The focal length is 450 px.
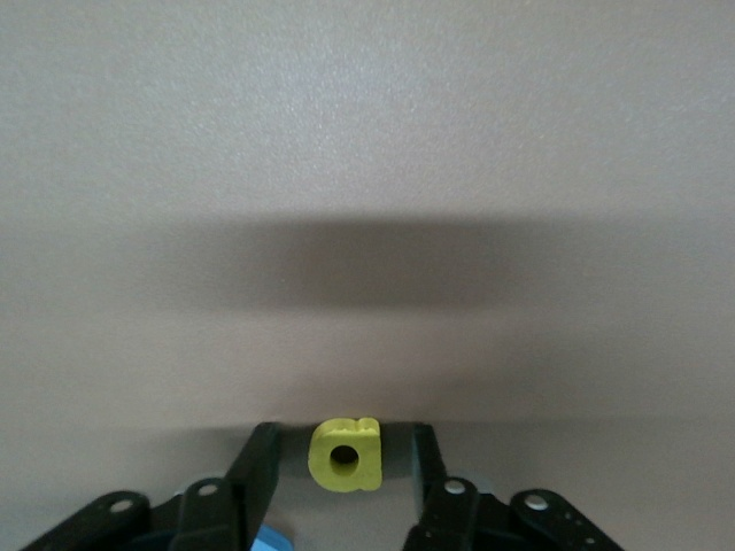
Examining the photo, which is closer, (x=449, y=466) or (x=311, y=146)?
(x=311, y=146)

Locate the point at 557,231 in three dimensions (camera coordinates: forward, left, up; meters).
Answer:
(0.141, -0.059, 0.016)

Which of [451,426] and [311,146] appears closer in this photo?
[311,146]

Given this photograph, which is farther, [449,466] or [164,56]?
[449,466]

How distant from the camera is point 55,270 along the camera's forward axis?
0.467 ft

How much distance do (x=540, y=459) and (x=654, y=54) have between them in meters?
0.136

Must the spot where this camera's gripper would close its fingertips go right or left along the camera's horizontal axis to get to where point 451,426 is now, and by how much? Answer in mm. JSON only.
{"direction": "right", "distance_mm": 39}

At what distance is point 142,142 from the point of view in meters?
0.134

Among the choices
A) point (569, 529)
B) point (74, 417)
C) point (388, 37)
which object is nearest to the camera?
point (569, 529)

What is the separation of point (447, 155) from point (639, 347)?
0.301 feet

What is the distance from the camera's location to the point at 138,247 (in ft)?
0.463

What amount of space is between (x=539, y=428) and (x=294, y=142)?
4.99 inches

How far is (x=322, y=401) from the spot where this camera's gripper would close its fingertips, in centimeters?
2.5

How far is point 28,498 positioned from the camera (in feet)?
0.523

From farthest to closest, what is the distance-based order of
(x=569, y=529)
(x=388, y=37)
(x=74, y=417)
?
1. (x=74, y=417)
2. (x=388, y=37)
3. (x=569, y=529)

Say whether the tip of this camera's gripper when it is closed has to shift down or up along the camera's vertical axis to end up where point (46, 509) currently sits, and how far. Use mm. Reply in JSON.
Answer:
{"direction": "down", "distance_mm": 21}

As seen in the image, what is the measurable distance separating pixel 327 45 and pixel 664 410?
164 millimetres

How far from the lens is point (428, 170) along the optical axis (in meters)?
0.137

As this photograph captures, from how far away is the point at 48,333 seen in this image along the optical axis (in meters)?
0.147

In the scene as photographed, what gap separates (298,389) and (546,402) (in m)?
0.086

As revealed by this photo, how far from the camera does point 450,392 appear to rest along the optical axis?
153mm

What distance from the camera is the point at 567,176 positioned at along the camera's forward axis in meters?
0.137

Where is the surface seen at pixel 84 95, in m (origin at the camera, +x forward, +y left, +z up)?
(0.131, 0.085, 0.055)

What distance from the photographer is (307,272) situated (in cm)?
14.4

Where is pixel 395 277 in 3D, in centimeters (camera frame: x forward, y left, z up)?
(14.5, -0.8, 0.1)

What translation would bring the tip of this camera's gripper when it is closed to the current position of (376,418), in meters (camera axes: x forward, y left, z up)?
(-0.009, -0.012, 0.014)

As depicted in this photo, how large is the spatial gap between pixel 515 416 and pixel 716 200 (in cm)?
9.5
